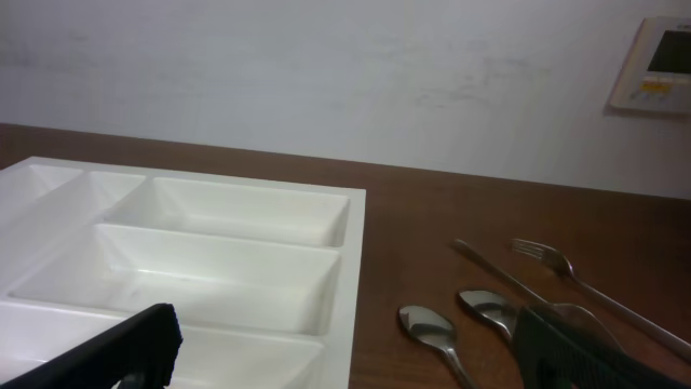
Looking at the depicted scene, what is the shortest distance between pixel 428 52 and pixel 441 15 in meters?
0.052

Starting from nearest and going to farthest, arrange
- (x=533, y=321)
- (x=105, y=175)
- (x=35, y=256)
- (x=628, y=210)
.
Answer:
(x=533, y=321) → (x=35, y=256) → (x=105, y=175) → (x=628, y=210)

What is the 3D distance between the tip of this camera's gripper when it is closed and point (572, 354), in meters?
0.053

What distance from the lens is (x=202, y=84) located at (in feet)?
1.980

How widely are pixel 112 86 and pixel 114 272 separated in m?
0.425

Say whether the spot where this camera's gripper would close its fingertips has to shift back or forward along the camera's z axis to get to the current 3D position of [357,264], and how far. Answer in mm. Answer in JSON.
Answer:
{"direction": "forward", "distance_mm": 217}

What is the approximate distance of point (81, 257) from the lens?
0.327 meters

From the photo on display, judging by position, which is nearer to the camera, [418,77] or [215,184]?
[215,184]

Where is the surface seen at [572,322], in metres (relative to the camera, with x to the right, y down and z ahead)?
(0.220, 0.123, 0.331)

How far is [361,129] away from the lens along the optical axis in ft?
1.986

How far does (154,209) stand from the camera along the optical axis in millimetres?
425

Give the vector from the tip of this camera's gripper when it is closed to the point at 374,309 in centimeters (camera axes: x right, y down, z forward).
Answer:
(3.0, 7.5, 23.7)

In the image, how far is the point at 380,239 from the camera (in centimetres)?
43.1

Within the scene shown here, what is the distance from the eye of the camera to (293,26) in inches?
21.38

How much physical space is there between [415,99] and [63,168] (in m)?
0.502

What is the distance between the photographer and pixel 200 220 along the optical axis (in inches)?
17.12

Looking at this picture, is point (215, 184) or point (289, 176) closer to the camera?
point (215, 184)

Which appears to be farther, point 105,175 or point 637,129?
point 637,129

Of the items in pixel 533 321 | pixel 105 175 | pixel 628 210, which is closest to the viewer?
pixel 533 321

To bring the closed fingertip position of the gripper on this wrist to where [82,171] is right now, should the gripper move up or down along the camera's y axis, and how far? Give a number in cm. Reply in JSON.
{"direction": "up", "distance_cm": 6.2}

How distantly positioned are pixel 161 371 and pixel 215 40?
23.01 inches

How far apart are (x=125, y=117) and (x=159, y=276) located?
0.431 meters

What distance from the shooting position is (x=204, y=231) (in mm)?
420

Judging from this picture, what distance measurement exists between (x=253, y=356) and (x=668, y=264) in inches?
19.43

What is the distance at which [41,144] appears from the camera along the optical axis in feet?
2.000

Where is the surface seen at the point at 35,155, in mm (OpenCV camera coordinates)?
(-505, -63, 570)

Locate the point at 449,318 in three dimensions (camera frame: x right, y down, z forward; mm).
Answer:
(101, 117, 327)
